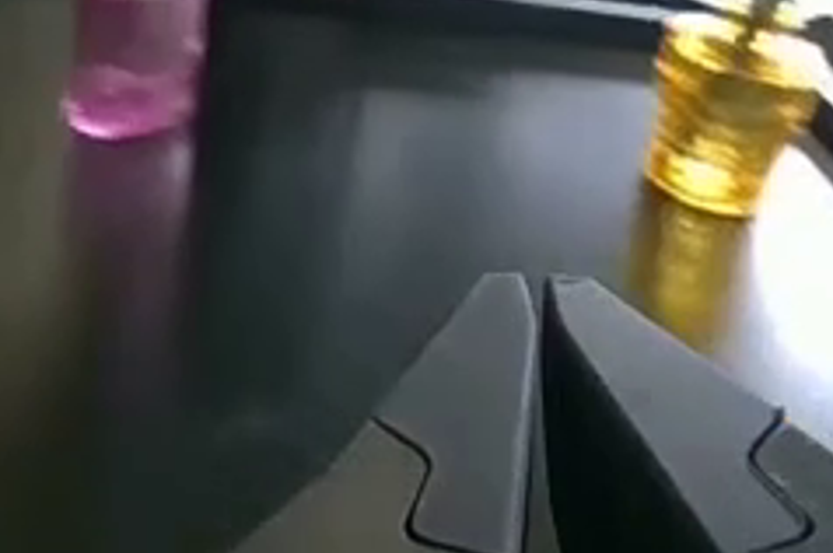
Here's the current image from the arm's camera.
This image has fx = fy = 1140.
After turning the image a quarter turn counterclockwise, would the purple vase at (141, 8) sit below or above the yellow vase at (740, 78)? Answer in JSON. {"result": "below"}
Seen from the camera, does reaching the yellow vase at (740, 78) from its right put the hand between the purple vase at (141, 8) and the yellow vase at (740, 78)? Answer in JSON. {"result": "no"}
